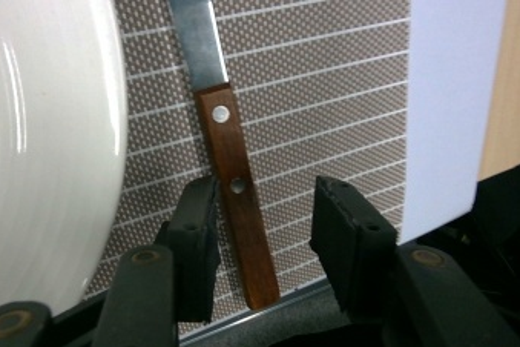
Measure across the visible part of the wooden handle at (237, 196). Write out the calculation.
Physical size ≈ 1.2 cm
Opposite edges: (223, 200), (255, 192)
Size in pixels = √((255 - 223)² + (200 - 192)²) = 33 px
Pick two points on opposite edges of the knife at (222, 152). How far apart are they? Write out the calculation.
Physical size ≈ 1.3 cm
Opposite edges: (208, 156), (244, 147)
Size in pixels = √((244 - 208)² + (156 - 147)²) = 37 px
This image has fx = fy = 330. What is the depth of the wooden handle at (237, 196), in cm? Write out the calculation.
Distance from the camera = focal length · physical size / size in pixels = 330 · 1.2 / 33 = 12.0 cm
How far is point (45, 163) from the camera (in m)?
0.083
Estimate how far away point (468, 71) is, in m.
0.160
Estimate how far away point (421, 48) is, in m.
0.146
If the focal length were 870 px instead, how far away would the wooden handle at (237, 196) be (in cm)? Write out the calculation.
Distance from the camera = focal length · physical size / size in pixels = 870 · 1.2 / 33 = 31.6 cm
